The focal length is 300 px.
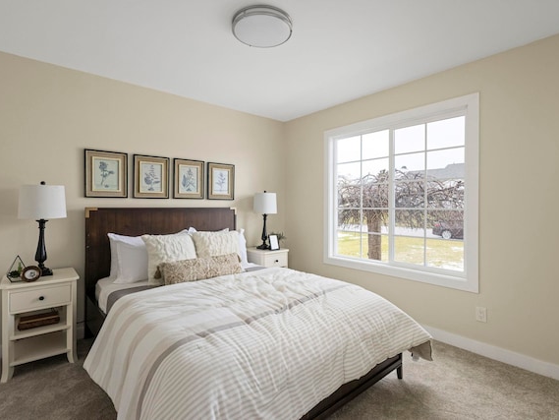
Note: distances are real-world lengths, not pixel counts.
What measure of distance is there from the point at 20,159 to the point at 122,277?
131 cm

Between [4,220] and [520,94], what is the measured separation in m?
4.29

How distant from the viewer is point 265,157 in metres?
4.31

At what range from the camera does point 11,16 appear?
6.53 feet

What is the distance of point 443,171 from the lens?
2.98 meters

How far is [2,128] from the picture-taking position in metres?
2.45

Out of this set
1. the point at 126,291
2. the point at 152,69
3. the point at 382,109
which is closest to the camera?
the point at 126,291

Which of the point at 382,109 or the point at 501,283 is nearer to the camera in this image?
the point at 501,283

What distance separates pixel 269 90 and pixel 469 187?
218 centimetres

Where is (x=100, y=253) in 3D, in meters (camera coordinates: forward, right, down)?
(2.86, -1.70, 0.41)

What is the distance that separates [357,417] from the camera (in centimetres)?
183

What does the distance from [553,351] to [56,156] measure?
434 centimetres

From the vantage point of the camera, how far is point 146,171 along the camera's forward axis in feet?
10.5

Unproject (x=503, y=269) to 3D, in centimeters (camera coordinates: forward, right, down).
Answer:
(255, 184, 48)

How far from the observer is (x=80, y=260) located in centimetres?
282

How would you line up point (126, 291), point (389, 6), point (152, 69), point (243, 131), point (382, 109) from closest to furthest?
point (389, 6) → point (126, 291) → point (152, 69) → point (382, 109) → point (243, 131)

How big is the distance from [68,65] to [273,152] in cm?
254

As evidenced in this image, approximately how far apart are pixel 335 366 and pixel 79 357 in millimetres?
2186

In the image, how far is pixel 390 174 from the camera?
338cm

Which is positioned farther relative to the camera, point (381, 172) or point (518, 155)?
point (381, 172)

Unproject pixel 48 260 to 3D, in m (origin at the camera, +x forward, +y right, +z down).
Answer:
(2.66, -2.06, 0.45)

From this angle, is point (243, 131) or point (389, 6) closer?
point (389, 6)

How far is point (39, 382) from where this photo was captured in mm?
2130
